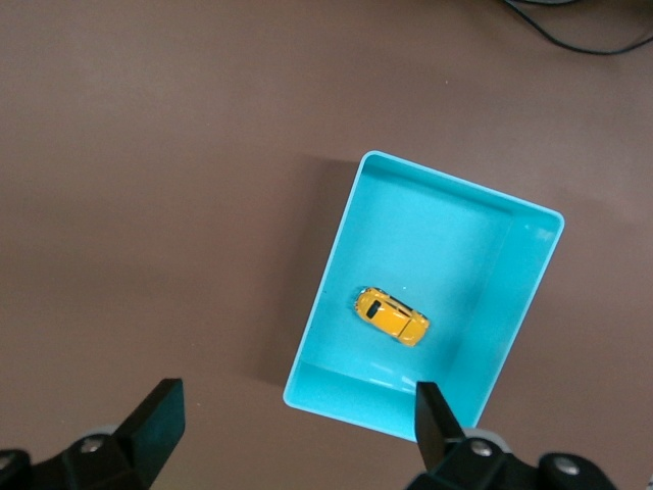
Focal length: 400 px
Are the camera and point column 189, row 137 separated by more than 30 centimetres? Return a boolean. True
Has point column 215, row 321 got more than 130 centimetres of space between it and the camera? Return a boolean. False
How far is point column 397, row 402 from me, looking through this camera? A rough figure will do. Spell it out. Fifty-five centimetres
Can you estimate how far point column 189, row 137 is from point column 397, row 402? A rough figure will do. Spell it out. Forty-six centimetres
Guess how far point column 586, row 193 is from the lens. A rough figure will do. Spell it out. Fifty-three centimetres
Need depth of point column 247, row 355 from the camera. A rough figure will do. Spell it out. Fifty-seven centimetres
